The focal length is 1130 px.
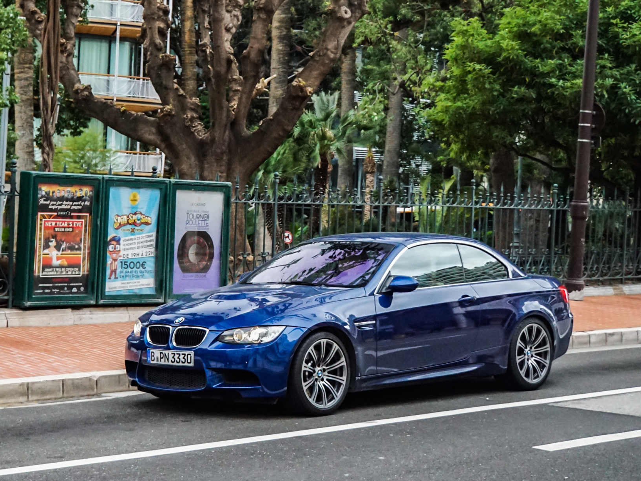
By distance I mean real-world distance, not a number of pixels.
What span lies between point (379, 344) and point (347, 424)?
881 mm

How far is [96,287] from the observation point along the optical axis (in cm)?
1424

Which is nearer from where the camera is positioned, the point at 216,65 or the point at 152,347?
the point at 152,347

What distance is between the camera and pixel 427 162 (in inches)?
2073

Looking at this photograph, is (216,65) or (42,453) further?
(216,65)

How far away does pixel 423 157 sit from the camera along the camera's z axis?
50230mm

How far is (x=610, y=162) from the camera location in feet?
80.1

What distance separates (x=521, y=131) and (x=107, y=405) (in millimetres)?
14625

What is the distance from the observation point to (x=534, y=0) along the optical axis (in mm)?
22557

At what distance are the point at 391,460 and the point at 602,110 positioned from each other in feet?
43.2

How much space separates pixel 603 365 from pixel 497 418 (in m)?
4.26

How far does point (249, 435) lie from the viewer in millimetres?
8145

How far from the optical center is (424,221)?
18855mm

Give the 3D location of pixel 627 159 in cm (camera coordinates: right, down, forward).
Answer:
(631, -166, 2371)

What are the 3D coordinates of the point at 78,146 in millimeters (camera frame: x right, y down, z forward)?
(-9301, -3642, 43218)

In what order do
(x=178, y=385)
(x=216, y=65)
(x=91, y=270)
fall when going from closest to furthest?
(x=178, y=385), (x=91, y=270), (x=216, y=65)

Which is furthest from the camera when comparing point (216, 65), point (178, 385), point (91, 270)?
point (216, 65)

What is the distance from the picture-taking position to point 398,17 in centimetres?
3237

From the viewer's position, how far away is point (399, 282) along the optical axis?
30.6 ft

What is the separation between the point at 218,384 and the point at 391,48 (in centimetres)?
2647

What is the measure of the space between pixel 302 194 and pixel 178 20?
29.9m

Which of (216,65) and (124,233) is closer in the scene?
(124,233)

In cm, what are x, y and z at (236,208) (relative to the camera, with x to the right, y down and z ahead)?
(-118, -45, 1586)
